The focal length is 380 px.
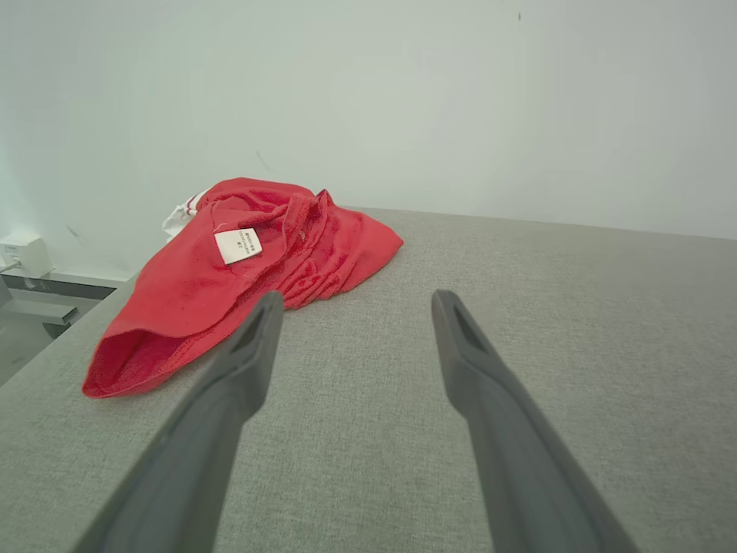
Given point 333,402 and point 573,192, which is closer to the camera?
point 333,402

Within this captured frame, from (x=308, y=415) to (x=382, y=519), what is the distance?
72 millimetres

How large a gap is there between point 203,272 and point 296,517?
190mm

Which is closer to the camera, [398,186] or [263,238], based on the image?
[263,238]

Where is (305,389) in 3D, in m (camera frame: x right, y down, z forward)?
(-0.041, 0.073, 0.235)

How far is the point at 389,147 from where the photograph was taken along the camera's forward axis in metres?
0.63

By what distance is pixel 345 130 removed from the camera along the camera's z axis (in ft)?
2.07

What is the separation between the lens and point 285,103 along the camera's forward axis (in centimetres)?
62.1

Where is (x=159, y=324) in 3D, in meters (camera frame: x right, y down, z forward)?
(-0.142, 0.032, 0.242)

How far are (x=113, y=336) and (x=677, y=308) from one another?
1.397 feet

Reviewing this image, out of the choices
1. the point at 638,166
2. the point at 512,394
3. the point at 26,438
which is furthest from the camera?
the point at 638,166

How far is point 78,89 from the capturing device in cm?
64.4

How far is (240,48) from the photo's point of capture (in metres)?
0.59

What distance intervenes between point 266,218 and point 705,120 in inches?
26.42

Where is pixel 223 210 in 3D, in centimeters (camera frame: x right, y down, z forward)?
(-13.7, -6.3, 34.5)

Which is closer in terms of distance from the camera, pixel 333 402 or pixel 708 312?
pixel 333 402

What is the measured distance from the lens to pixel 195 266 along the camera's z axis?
0.28 m

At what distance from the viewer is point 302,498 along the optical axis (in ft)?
0.60

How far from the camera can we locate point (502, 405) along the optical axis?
0.07m

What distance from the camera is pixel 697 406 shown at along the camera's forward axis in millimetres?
229

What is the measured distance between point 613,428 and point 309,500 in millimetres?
181

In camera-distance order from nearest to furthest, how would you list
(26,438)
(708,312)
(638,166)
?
1. (26,438)
2. (708,312)
3. (638,166)

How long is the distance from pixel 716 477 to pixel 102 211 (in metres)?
0.97
